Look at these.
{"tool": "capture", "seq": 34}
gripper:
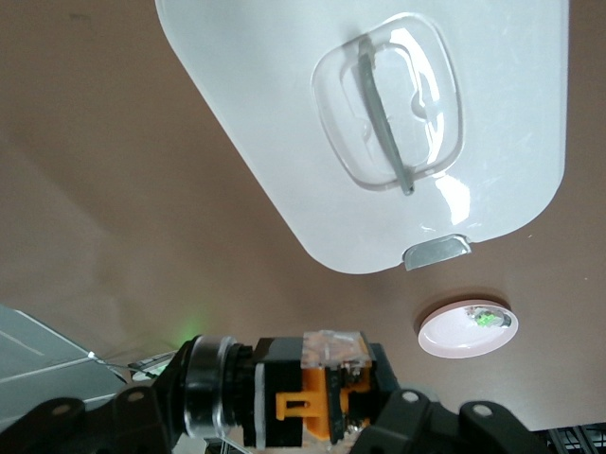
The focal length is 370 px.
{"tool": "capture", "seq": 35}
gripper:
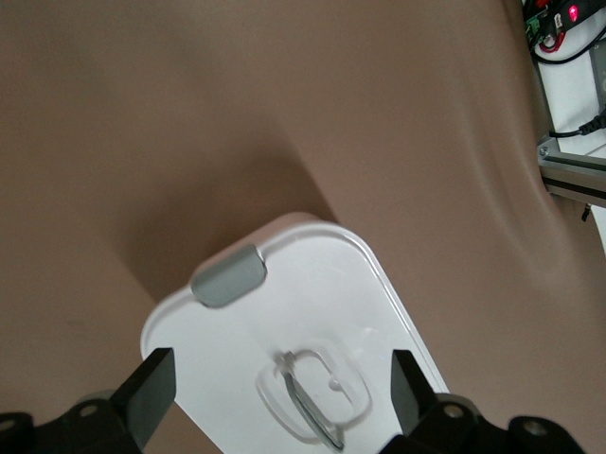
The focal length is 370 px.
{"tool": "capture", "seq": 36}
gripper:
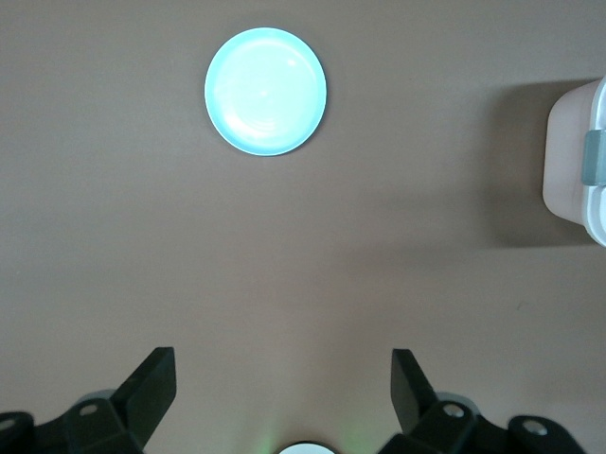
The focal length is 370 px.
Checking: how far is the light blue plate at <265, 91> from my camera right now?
560 millimeters
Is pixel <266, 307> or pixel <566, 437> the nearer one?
pixel <566, 437>
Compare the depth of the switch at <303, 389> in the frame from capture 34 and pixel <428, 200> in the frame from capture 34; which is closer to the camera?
the switch at <303, 389> in the frame from capture 34
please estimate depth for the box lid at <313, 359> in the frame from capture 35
354 millimeters
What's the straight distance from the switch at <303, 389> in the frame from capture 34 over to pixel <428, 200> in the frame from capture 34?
239 millimeters
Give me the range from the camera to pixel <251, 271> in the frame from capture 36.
629 millimeters
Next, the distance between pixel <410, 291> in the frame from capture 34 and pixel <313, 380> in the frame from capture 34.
551 millimeters
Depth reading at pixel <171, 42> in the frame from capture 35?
387 millimeters
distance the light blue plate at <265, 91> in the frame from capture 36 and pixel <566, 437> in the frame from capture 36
553 millimeters
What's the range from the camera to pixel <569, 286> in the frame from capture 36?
612 millimeters
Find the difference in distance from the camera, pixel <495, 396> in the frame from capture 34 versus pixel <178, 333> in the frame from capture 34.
171 millimeters
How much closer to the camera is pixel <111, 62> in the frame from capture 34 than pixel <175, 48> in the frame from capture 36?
172 millimeters
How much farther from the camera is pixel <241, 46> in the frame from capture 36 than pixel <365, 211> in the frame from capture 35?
72 millimeters
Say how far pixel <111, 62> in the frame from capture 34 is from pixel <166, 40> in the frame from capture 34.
66 millimeters
